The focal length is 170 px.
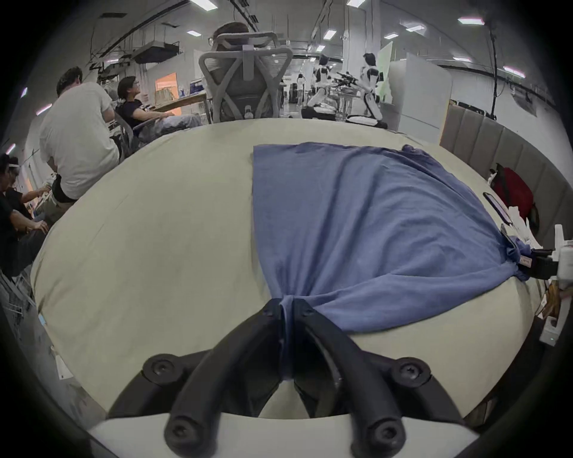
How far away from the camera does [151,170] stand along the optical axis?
15.02 inches

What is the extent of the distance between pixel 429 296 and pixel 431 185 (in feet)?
1.010

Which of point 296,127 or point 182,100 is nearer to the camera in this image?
point 296,127

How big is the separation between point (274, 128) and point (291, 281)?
0.662 metres

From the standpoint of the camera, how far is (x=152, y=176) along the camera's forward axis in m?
0.349

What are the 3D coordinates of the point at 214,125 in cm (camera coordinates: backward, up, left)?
(-79.7, 59.8, 41.6)

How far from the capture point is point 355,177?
28.3cm

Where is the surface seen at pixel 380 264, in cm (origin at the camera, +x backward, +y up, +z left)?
(-15.9, -3.7, -9.8)

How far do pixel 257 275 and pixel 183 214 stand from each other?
0.531 feet

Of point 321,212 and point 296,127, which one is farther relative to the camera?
point 296,127

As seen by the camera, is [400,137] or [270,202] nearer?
[270,202]

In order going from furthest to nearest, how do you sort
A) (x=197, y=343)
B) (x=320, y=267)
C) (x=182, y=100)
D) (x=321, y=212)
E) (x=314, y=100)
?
(x=314, y=100)
(x=182, y=100)
(x=321, y=212)
(x=320, y=267)
(x=197, y=343)

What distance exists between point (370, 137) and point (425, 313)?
691 millimetres

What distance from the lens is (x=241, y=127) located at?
0.659 metres

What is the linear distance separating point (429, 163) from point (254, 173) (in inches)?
19.57

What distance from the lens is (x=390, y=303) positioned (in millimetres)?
120

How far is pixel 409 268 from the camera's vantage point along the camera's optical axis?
15.0cm

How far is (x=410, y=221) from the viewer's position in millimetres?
200

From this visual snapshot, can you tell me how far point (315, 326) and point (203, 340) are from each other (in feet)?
0.338

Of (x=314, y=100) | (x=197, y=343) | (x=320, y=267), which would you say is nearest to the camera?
(x=197, y=343)

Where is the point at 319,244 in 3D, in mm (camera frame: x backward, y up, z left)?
(-181, -16, -35)

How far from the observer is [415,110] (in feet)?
6.067

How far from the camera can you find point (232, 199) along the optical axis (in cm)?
25.0
